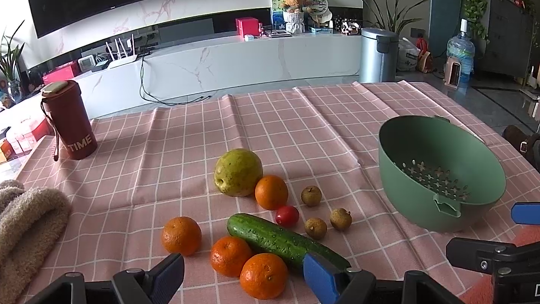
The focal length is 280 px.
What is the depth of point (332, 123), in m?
0.515
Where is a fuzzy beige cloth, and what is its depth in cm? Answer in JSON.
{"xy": [6, 234], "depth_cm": 27.3}
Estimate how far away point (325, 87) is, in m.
0.648
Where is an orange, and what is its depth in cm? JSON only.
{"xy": [264, 274], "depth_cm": 24.7}
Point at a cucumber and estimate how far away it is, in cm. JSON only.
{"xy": [264, 235], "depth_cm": 28.9}
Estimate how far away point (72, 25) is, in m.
1.435
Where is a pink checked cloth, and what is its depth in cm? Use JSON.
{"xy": [148, 172], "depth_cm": 44.7}
